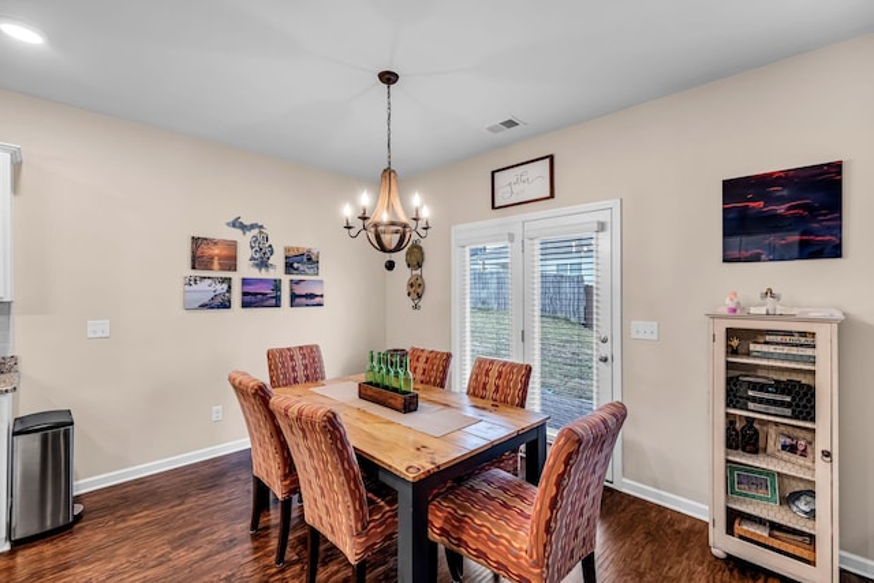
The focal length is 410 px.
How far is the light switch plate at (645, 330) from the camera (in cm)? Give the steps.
Edge pixels: (630, 330), (658, 330)
True size ≈ 19.6 cm
Size in the image = 658 - 630 = 28 px
Depth = focal length · true size / size in the image = 410 · 19.6 / 28 = 287.0 cm
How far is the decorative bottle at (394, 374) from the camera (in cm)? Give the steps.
Edge pixels: (395, 354), (393, 390)
True size ≈ 22.3 cm
Size in the image = √((395 - 393)² + (390 - 354)²) = 36 px
Depth = focal length · true size / size in the image = 410 · 22.3 / 36 = 254.0 cm
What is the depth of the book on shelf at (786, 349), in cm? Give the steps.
Edge pixels: (749, 347), (815, 351)
True size ≈ 34.1 cm
Size in the image = √((815 - 749)² + (351 - 347)²) = 66 px
Depth = focal length · true size / size in the image = 410 · 34.1 / 66 = 211.8 cm
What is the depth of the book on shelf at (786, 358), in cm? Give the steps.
Edge pixels: (749, 356), (815, 358)
True size ≈ 33.7 cm
Size in the image = √((815 - 749)² + (358 - 356)²) = 66 px
Depth = focal length · true size / size in the image = 410 · 33.7 / 66 = 209.3 cm
